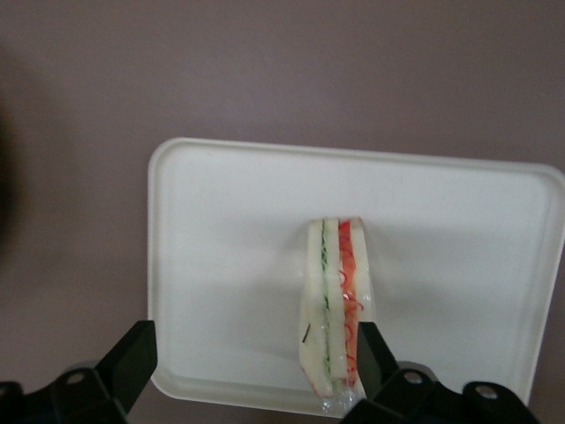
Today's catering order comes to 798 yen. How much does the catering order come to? 798 yen
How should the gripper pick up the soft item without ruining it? Close on it gently from both sides, using just enough force to lift it without squashing it.
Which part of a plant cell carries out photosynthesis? The chloroplast
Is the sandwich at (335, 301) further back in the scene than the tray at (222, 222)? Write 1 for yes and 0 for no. 0
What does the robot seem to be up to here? Picking up or placing a sandwich
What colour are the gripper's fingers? The gripper's fingers are black.
